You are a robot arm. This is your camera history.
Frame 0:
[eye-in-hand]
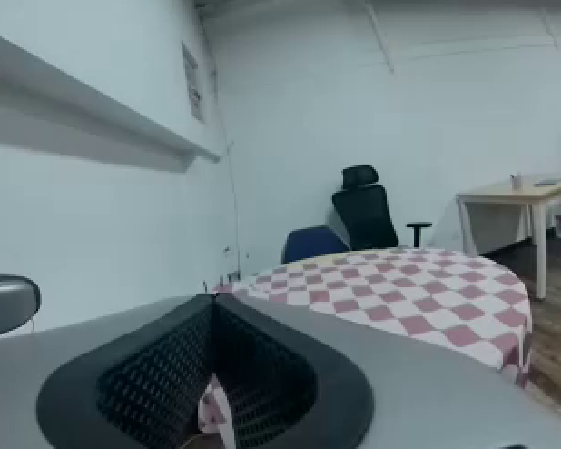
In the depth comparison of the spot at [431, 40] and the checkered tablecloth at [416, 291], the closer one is the checkered tablecloth at [416, 291].
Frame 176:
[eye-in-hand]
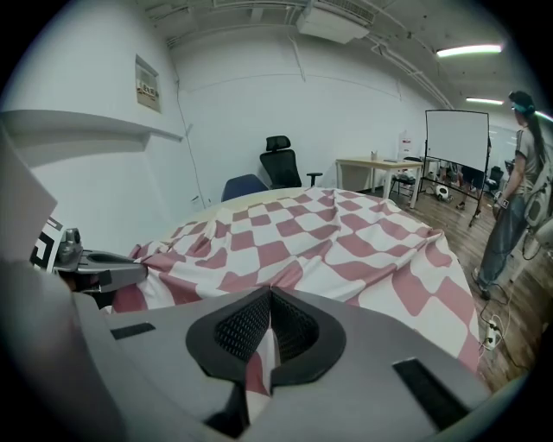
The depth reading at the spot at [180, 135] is 116 cm.
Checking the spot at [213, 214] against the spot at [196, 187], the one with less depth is the spot at [213, 214].
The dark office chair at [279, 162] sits 157 cm from the camera.
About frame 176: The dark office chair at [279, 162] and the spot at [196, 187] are 108 cm apart.
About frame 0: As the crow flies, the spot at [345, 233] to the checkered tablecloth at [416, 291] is 167 cm.
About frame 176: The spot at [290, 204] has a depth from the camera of 49 cm.
